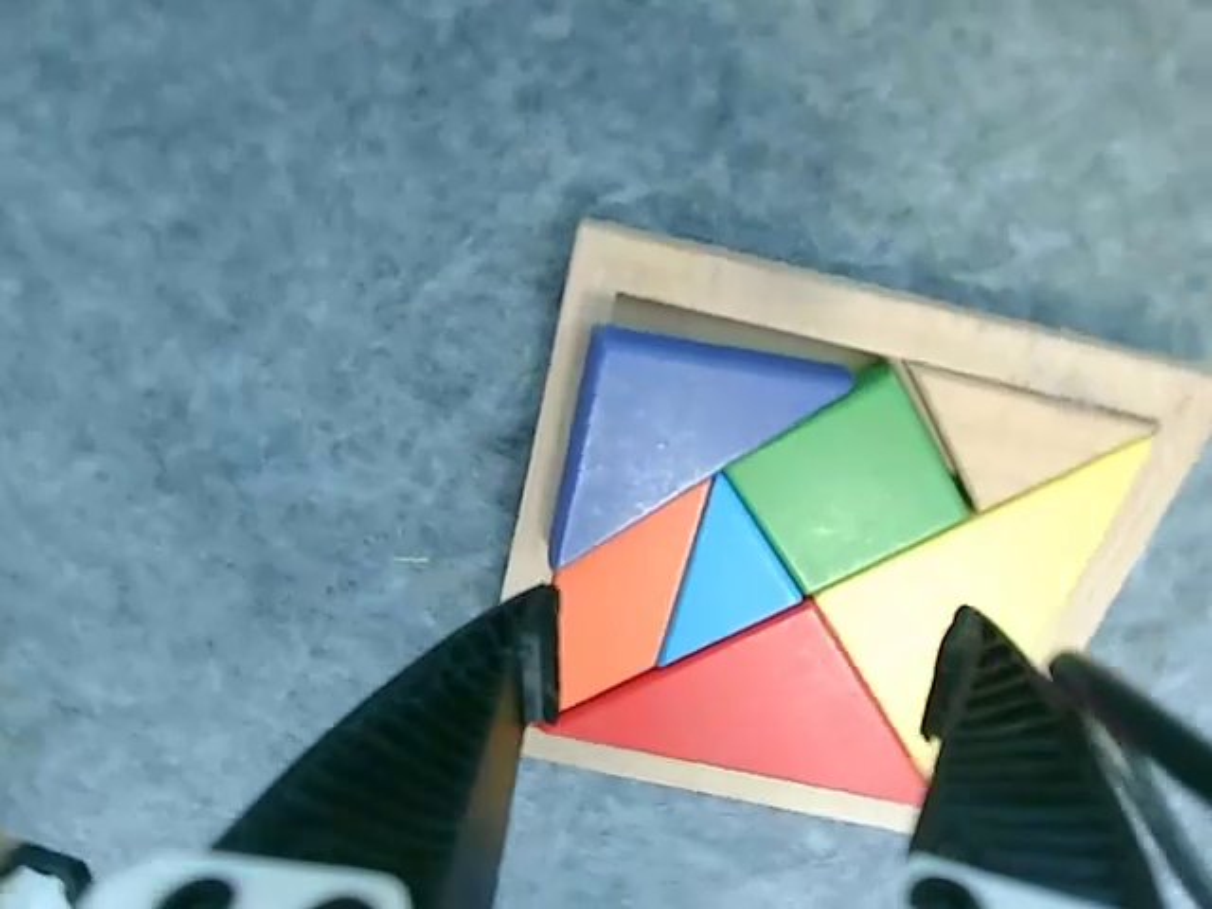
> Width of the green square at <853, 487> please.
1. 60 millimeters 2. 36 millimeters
2.
